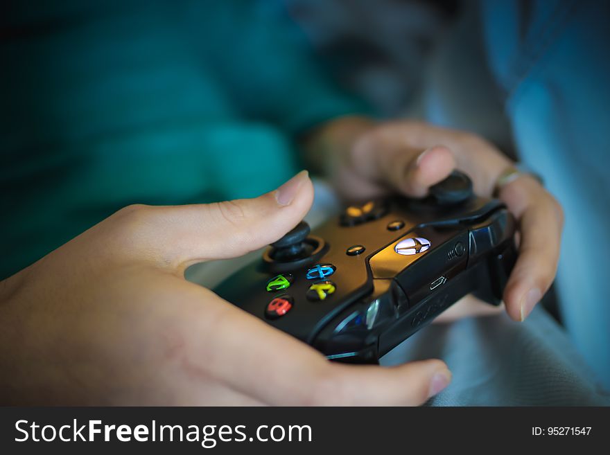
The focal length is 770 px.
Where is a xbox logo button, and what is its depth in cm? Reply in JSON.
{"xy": [412, 246], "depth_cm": 30.6}
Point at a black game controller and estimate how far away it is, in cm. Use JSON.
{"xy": [380, 269], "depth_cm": 29.2}
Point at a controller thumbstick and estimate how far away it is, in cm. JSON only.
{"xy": [452, 190], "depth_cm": 34.3}
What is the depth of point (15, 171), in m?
0.383
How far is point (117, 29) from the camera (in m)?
0.438
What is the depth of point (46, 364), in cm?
27.3
